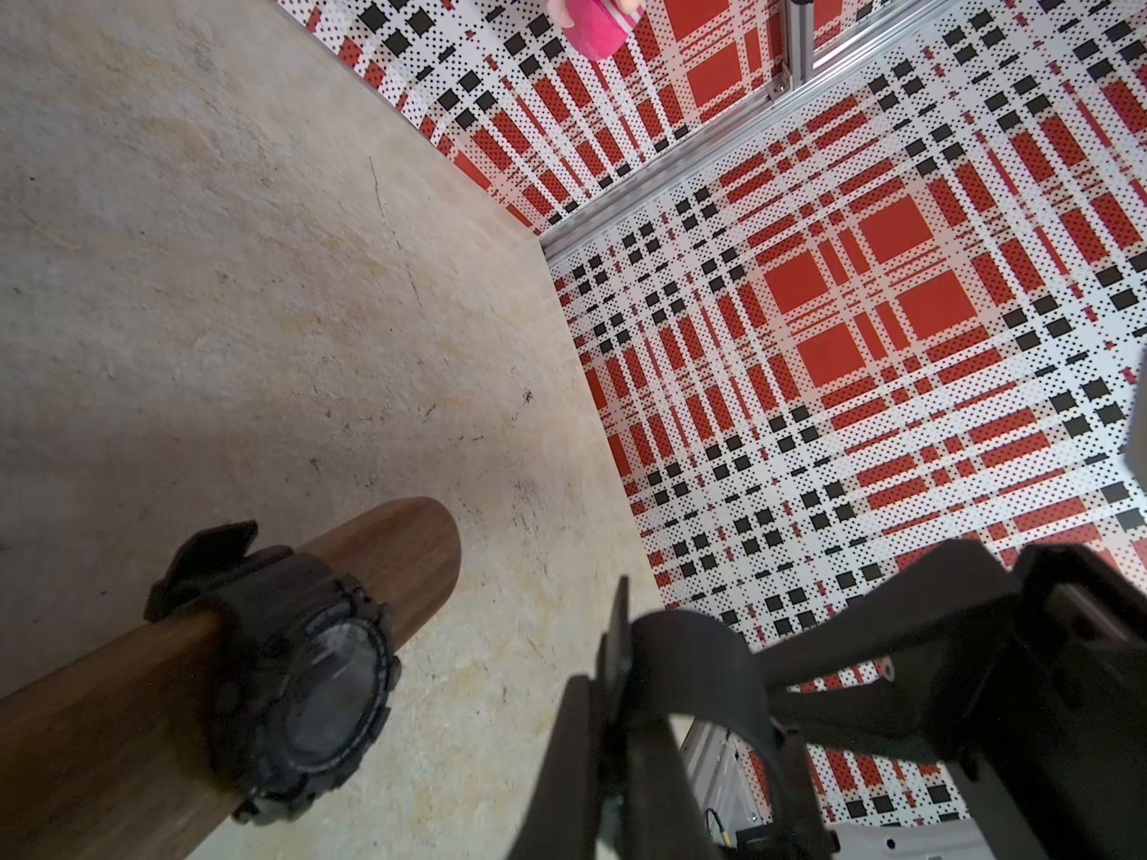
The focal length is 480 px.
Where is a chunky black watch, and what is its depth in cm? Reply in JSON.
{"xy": [306, 676], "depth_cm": 12.8}
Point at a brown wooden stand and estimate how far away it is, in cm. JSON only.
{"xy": [72, 772], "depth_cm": 9.6}
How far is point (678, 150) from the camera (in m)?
0.78
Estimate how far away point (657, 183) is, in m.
0.81
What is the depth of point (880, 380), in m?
0.67
